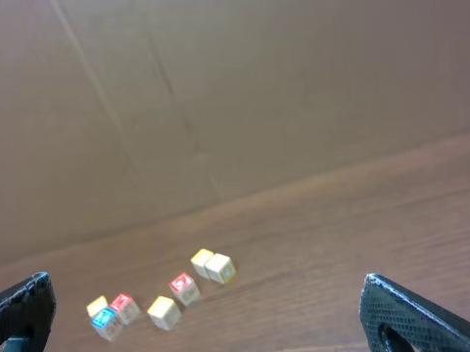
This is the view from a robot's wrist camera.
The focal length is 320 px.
Planning a pinch grasp: is the white block near column 183, row 286 narrower than the 60mm finger gap? -> yep
